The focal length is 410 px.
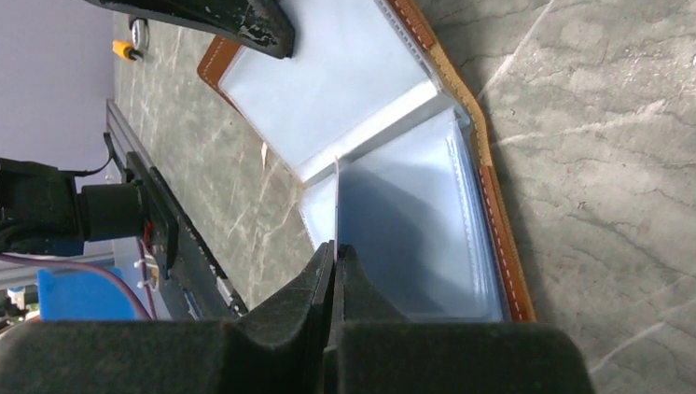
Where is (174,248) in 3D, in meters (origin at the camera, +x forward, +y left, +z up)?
(0.408, 0.174, -0.052)

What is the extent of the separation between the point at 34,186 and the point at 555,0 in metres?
0.452

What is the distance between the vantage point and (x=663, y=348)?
0.302ft

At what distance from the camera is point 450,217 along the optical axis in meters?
0.126

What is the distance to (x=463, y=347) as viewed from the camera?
0.104 feet

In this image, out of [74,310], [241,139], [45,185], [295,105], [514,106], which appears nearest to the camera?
[514,106]

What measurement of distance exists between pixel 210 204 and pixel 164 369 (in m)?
0.312

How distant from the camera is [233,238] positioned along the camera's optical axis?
29.4 cm

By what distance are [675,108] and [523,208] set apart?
4.3 centimetres

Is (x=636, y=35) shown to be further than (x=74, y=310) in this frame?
No

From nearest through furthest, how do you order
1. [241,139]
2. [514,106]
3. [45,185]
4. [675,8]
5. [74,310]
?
[675,8]
[514,106]
[241,139]
[45,185]
[74,310]

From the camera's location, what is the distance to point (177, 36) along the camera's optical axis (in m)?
0.358

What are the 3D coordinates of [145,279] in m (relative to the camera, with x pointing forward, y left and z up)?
(0.517, 0.260, -0.106)

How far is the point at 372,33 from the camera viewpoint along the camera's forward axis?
13.2 centimetres

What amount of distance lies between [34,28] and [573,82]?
71.1cm

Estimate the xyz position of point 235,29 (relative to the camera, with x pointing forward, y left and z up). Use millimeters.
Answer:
(147, 41, 61)

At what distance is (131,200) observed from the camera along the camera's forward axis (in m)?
0.444

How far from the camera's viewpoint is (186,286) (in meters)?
0.391

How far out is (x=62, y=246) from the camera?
405 mm

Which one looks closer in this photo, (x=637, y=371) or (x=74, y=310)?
(x=637, y=371)

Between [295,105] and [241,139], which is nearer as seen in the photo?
[295,105]

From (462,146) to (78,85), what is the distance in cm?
70.1

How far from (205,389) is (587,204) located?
103 mm
